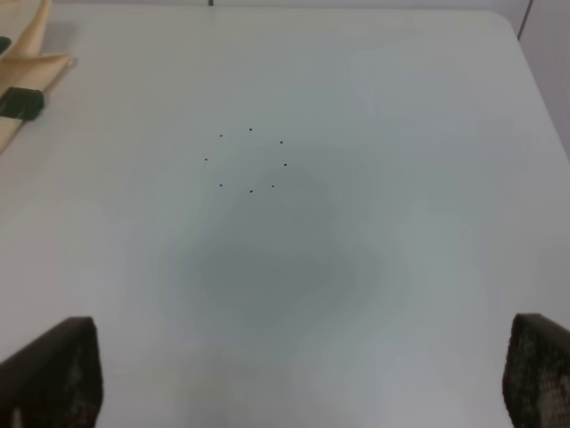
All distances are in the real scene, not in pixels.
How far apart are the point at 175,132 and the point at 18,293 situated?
21.6cm

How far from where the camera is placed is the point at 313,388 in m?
0.374

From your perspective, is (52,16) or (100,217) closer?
(100,217)

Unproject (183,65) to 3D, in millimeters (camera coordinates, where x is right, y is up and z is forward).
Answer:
(-116, 177, 629)

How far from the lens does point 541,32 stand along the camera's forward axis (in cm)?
67.8

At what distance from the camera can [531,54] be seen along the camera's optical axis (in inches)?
27.71

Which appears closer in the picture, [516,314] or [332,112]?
[516,314]

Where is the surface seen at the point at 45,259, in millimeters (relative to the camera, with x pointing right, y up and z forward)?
(-199, -35, 455)

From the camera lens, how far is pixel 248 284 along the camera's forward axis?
430mm

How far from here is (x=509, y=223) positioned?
0.460 metres

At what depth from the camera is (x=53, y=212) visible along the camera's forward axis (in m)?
0.488

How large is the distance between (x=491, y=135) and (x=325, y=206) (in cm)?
18.6

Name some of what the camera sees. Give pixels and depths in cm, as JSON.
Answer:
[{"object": "bag", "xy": [22, 63], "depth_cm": 60.4}]

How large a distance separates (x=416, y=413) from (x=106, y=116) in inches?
16.64

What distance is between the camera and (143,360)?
1.287 feet

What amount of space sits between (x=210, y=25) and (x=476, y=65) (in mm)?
326

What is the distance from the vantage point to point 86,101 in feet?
1.942

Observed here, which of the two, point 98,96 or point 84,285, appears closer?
point 84,285
